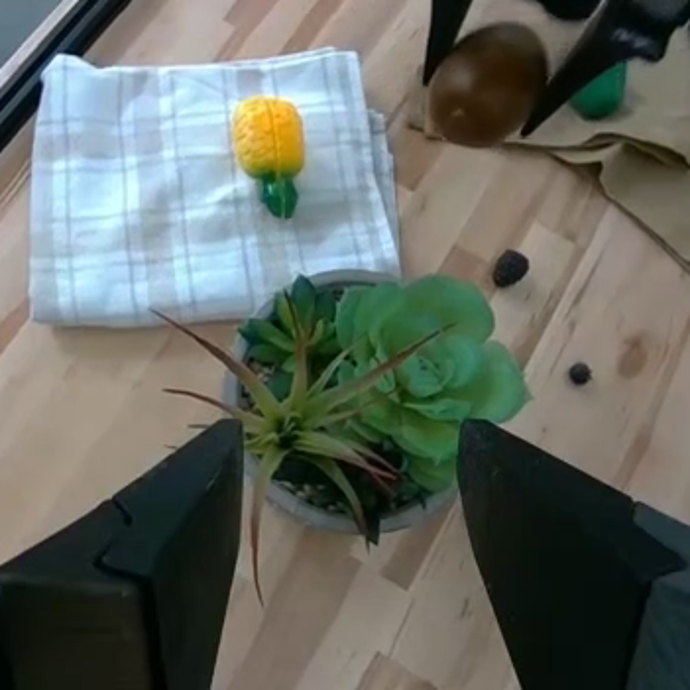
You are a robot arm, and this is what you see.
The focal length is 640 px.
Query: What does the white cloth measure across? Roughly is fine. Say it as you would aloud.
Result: Twenty-five centimetres
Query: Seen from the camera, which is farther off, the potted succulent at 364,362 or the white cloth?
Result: The white cloth
